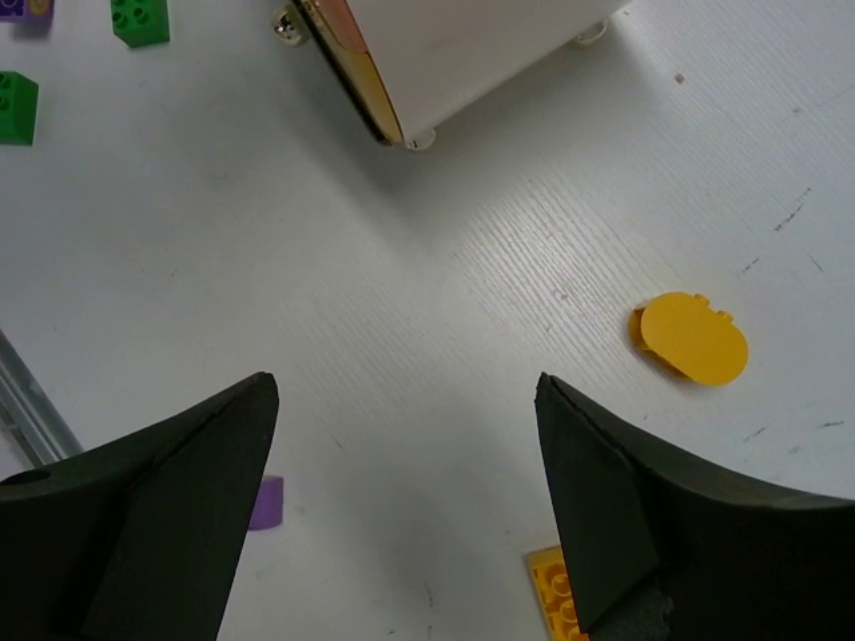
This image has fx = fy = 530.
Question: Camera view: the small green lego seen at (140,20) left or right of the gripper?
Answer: The answer is left.

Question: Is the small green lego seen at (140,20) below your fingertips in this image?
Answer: No.

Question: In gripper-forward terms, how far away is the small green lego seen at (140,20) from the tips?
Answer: About 31.3 cm.

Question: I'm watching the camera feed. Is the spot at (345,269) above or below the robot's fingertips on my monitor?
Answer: The spot at (345,269) appears above the robot's fingertips in the photo.

